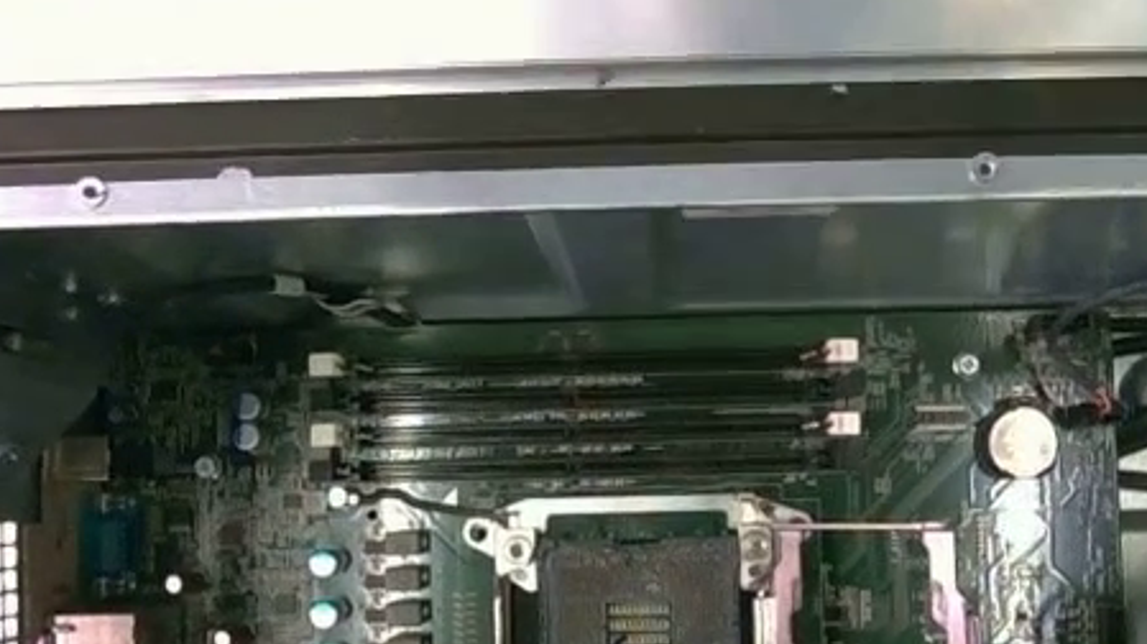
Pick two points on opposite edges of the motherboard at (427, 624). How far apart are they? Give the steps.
Actual size ~ 30.1 cm
Edges: (49, 624), (1120, 624)
Apparent size = 1120 - 49 = 1071 px
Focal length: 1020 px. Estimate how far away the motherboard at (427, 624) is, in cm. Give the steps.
Distance = focal length * actual size / apparent size = 1020 * 30.1 / 1071 = 28.7 cm
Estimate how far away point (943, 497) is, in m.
0.300
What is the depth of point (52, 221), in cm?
15.7
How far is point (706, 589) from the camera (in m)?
0.295
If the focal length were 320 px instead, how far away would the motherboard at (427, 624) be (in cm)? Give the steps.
Distance = focal length * actual size / apparent size = 320 * 30.1 / 1071 = 9.0 cm
